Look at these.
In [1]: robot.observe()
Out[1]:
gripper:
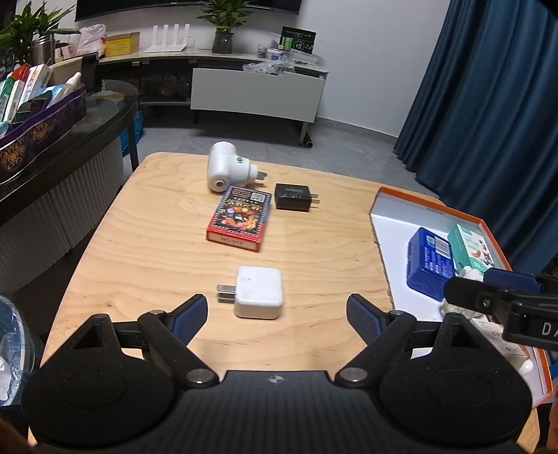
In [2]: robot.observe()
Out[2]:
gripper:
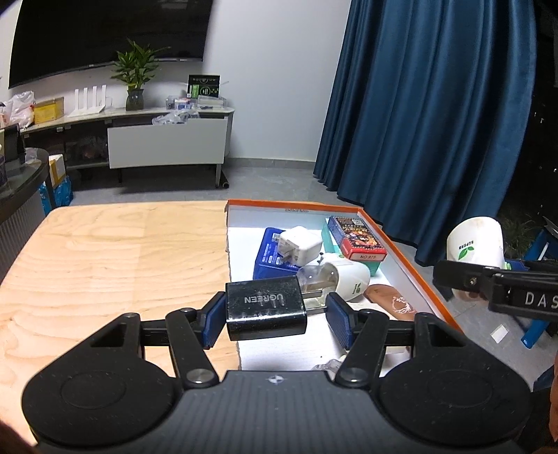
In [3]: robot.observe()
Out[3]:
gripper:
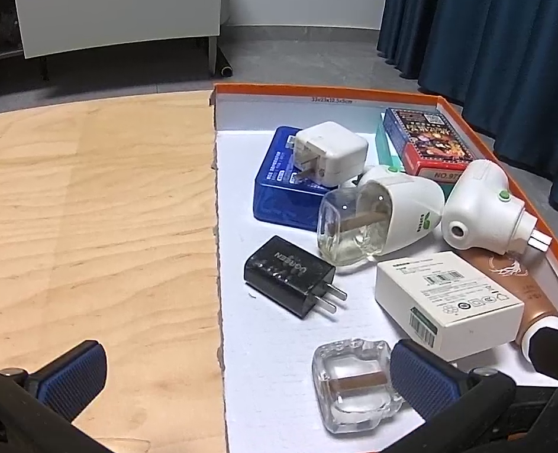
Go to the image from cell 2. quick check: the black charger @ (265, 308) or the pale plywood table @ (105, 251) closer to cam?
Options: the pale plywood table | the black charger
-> the black charger
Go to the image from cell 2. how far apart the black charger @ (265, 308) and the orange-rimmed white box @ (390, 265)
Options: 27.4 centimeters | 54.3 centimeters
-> 27.4 centimeters
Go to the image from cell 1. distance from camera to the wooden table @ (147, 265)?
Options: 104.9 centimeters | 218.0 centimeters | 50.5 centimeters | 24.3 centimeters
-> 24.3 centimeters
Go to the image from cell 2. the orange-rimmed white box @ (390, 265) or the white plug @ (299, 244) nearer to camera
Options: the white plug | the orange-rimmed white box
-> the white plug
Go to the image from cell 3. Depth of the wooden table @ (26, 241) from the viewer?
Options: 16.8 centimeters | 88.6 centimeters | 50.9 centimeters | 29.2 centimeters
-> 29.2 centimeters
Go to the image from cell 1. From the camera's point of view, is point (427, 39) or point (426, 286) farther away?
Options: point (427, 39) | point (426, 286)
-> point (427, 39)
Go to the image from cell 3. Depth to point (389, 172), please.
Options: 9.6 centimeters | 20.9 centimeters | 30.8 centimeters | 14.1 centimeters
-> 30.8 centimeters
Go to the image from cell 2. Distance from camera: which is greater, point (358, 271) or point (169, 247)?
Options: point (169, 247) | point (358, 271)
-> point (169, 247)
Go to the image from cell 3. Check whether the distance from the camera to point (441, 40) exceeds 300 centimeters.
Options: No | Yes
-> No
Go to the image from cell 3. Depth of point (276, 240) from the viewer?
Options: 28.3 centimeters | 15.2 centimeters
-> 28.3 centimeters
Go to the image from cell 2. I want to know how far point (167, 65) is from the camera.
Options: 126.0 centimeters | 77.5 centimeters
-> 126.0 centimeters
